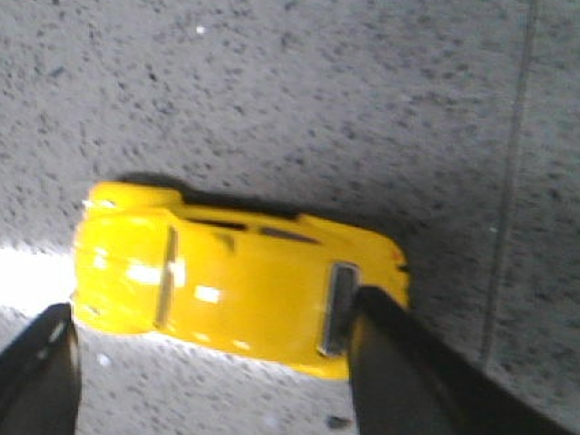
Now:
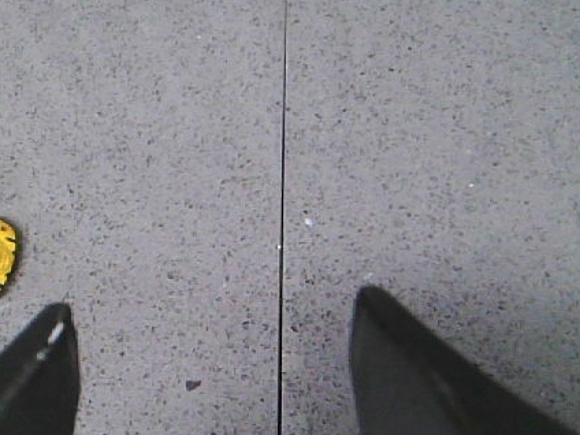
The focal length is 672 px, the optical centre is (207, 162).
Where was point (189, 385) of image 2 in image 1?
[328, 419]
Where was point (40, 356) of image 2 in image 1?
on the gripper
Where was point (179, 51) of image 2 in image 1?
out of view
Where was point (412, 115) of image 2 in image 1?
out of view
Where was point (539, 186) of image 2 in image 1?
out of view
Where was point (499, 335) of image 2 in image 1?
out of view
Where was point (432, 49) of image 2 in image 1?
out of view
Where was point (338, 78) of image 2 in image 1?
out of view
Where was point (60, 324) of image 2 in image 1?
on the gripper
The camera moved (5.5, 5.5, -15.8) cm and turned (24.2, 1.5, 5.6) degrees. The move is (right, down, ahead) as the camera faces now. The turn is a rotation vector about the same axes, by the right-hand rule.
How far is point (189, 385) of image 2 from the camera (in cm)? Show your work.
Same point in image 1: (328, 419)
Lens distortion: small
With the camera's turn undone = (328, 419) rotated by (-24.2, -1.5, -5.6) degrees = (394, 814)
Shift in y = 814 - 385 = 429 px
Pixels from centre = 814 - 162 = 652 px
Depth = (focal length * move down - pixels from centre * move ahead) / shift = (672 * 5.5 - 652 * (-15.8)) / 429 = (3696 - (-10301.6)) / 429 = 13997.6 / 429 = 32.6 cm
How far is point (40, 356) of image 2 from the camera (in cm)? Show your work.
Same point in image 1: it moves with the camera, so can't triangulate
Estimated depth ≈ 9.2 cm
